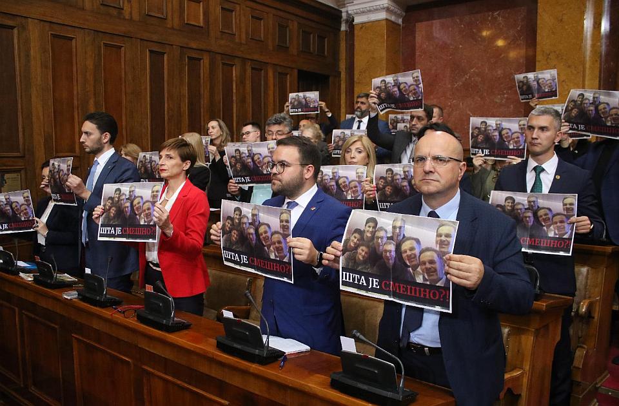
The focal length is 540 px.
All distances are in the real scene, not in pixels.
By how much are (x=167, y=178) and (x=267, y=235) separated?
3.32 feet

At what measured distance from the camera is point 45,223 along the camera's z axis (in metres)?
3.80

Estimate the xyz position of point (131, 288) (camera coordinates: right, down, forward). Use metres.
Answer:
(-1.27, 0.61, 3.81)

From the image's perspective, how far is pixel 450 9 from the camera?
28.1ft

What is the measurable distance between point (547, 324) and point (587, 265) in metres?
1.08

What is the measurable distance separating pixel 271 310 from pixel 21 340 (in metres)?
1.90

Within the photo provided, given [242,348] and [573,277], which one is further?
[573,277]

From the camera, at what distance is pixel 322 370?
1.90m

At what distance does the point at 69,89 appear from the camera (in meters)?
5.53

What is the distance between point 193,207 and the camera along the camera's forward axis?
285cm

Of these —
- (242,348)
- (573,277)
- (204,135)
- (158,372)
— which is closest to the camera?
(242,348)

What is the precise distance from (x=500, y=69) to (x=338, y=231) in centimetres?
673

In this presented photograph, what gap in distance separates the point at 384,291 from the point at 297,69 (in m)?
7.03

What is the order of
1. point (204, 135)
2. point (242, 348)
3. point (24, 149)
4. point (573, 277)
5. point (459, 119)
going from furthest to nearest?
point (459, 119)
point (204, 135)
point (24, 149)
point (573, 277)
point (242, 348)

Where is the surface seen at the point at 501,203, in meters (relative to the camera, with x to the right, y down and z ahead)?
(1.02, 0.00, 2.84)

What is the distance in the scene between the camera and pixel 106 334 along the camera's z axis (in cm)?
263

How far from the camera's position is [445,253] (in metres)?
1.64

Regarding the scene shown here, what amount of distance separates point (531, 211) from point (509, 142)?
57.5 inches

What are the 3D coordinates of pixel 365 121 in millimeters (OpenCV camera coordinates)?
(632, -924, 6078)

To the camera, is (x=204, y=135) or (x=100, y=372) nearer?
(x=100, y=372)

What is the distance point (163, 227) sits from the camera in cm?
255

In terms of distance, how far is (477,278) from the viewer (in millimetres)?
1634

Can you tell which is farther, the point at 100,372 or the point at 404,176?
the point at 404,176
